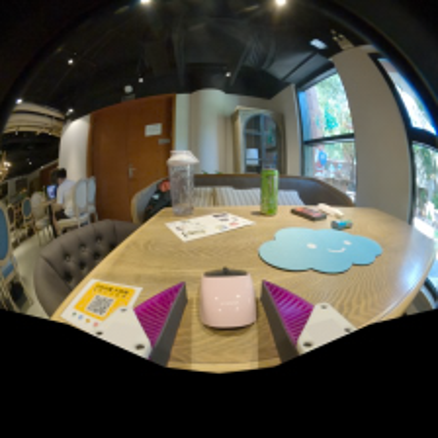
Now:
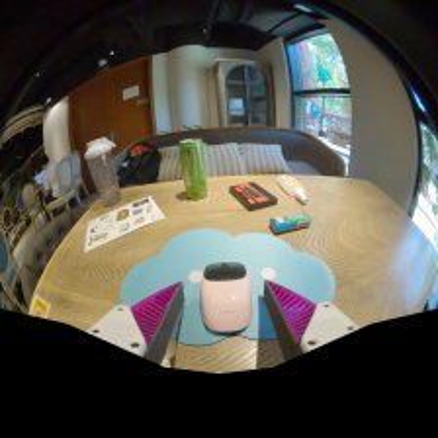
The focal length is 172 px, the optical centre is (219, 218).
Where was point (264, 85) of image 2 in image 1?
[276, 135]
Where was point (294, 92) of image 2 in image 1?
[304, 142]
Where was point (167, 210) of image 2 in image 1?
[252, 219]
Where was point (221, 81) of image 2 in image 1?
[240, 129]
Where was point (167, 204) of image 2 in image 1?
[247, 216]
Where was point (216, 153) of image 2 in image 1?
[246, 196]
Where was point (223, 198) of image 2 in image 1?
[289, 215]
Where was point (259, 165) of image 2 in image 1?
hidden
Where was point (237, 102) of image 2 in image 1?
[253, 152]
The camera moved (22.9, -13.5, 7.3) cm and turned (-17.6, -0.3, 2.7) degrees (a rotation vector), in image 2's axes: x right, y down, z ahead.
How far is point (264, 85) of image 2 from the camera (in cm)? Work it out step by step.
Same point in image 1: (276, 135)
Lens distortion: too large to triangulate
Depth ≈ 203.0 cm
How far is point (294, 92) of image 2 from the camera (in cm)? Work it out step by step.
Same point in image 1: (304, 142)
Lens distortion: too large to triangulate
Depth ≈ 169.3 cm
